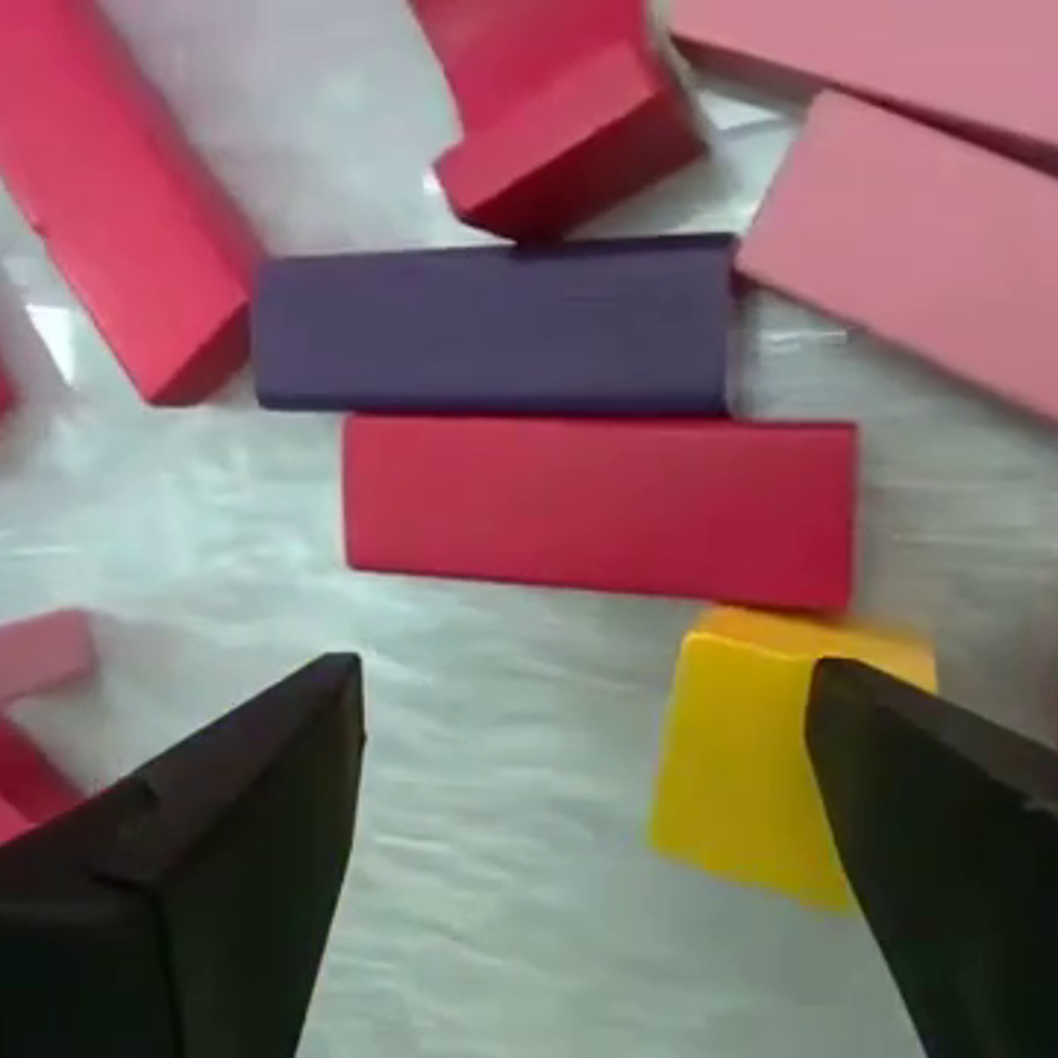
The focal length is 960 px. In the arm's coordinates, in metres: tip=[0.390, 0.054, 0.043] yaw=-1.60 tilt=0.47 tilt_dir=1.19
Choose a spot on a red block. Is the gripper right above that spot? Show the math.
Red block: pixel (656, 509)
Spot straight below the gripper: (702, 601)
Error right in the picture ≈ -0.003 m
Error up in the picture ≈ 0.016 m
Picture right, in the arm's axes = (cos(yaw), sin(yaw)) = (cos(-1.60), sin(-1.60)) = (-0.029, -1.000)
Picture up, in the arm's axes = (-sin(yaw), cos(yaw)) = (1.000, -0.029)
Move = error right × picture right + error up × picture up = -0.003 × (-0.029, -1.000) + 0.016 × (1.000, -0.029) = (0.016, 0.003) m
Goal = tip + move = (0.390, 0.054) + (0.016, 0.003) = (0.406, 0.057) m
Distance to move = √(0.016² + 0.003²) = 0.016 m
Lined up (within 0.02 m)? 0.016 < 0.02, so yes
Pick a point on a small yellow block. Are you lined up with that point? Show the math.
Small yellow block: pixel (742, 827)
Spot straight below the gripper: (702, 601)
Error right in the picture ≈ 0.014 m
Error up in the picture ≈ -0.019 m
Picture right, in the arm's axes = (cos(yaw), sin(yaw)) = (cos(-1.60), sin(-1.60)) = (-0.029, -1.000)
Picture up, in the arm's axes = (-sin(yaw), cos(yaw)) = (1.000, -0.029)
Move = error right × picture right + error up × picture up = 0.014 × (-0.029, -1.000) + (-0.019) × (1.000, -0.029) = (-0.019, -0.013) m
Goal = tip + move = (0.390, 0.054) + (-0.019, -0.013) = (0.371, 0.041) m
Distance to move = √((-0.019)² + (-0.013)²) = 0.023 m
Lined up (within 0.02 m)? 0.023 ≥ 0.02, so no
